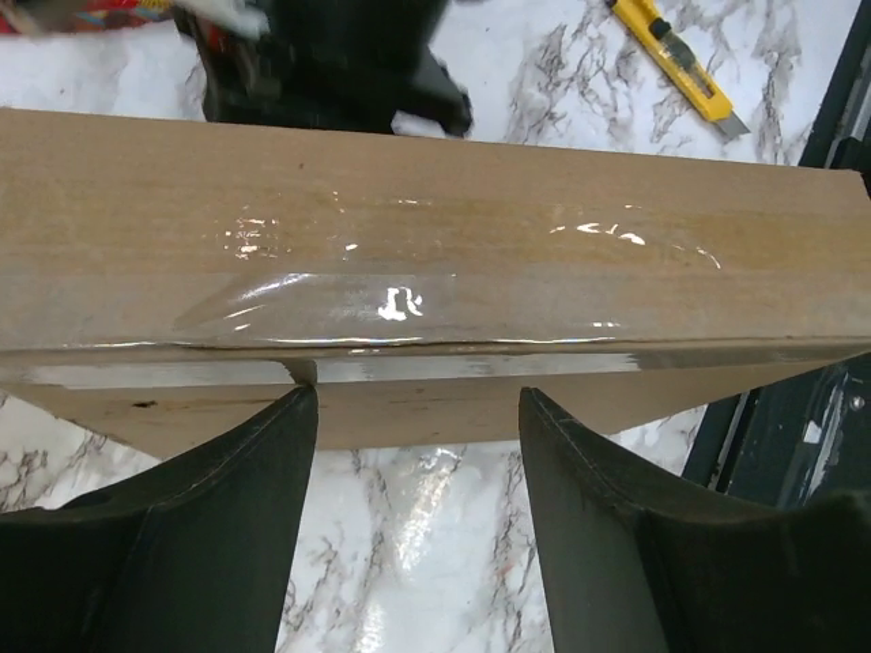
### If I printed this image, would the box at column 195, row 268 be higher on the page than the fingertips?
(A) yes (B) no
(A)

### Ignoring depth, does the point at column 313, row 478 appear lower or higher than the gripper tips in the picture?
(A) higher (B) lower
(B)

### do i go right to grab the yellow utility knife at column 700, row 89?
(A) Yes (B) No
(A)

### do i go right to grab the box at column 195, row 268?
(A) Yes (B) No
(B)

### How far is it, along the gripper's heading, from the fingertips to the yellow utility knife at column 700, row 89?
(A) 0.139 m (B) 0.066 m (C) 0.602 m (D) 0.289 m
(D)

